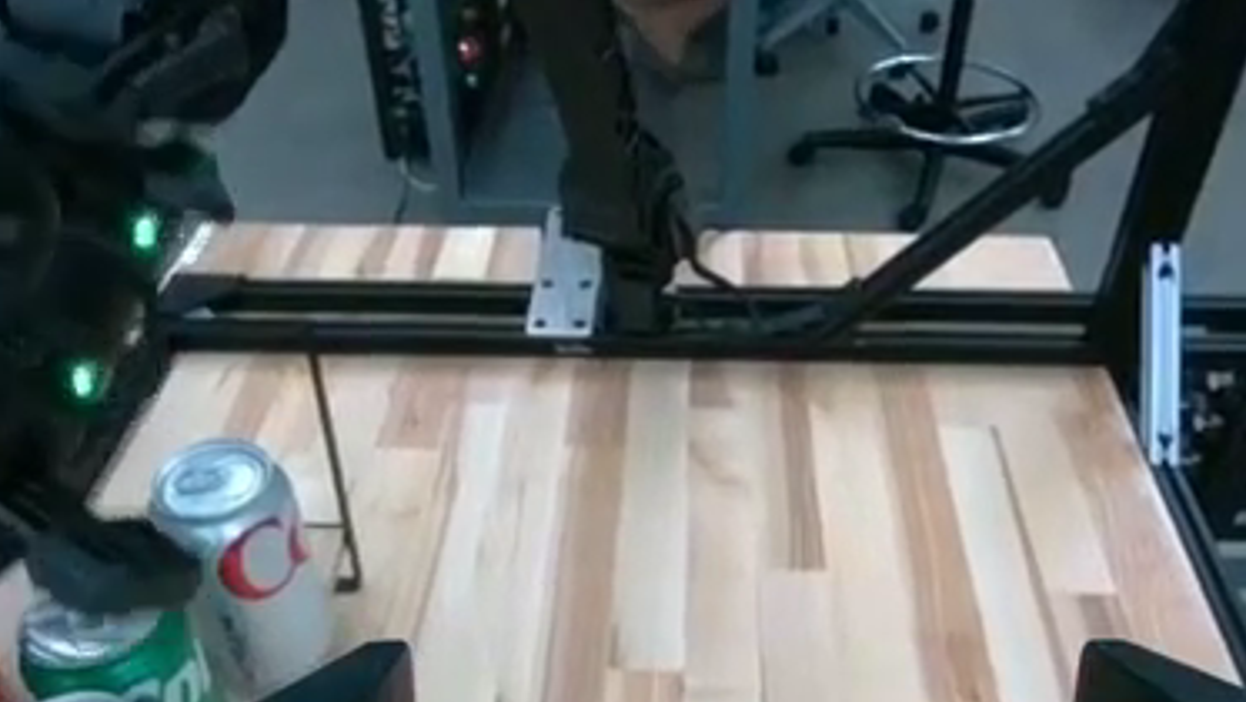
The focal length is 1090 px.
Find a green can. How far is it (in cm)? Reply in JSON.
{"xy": [128, 656], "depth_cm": 42.3}
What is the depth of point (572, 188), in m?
0.72
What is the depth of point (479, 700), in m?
0.60
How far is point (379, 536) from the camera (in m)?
0.69
